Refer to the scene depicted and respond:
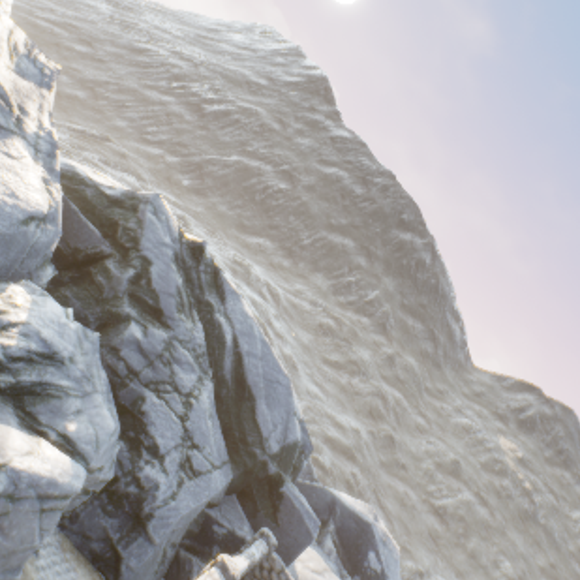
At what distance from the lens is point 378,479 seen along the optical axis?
6076 cm

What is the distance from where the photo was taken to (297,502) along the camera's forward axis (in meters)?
24.7

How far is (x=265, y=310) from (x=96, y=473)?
1834 inches

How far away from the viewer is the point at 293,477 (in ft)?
97.6

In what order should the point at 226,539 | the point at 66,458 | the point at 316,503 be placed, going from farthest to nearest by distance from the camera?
the point at 316,503, the point at 226,539, the point at 66,458

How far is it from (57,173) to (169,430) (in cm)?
856

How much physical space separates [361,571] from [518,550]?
178 feet

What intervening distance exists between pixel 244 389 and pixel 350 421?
3935cm

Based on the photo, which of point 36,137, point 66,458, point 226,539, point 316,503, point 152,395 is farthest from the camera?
point 316,503

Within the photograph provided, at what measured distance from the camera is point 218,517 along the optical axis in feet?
74.6

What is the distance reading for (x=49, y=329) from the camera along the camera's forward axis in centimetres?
1650

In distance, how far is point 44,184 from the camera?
57.0ft

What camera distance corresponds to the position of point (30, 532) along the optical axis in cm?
1371

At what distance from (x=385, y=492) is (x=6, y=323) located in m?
51.0

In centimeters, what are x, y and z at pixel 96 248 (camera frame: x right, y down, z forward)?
(-676, -165, 2200)

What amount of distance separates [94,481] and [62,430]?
6.53 ft

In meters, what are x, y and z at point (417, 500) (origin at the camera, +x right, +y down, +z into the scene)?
(13.33, 20.63, 66.15)

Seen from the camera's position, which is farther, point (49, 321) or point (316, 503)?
point (316, 503)

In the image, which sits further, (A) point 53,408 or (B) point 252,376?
(B) point 252,376

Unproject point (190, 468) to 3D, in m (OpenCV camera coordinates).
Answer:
(-2.98, 5.23, 20.46)

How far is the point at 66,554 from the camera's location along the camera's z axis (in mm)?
17580

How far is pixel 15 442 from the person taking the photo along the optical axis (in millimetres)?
13679

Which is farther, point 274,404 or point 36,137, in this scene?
point 274,404
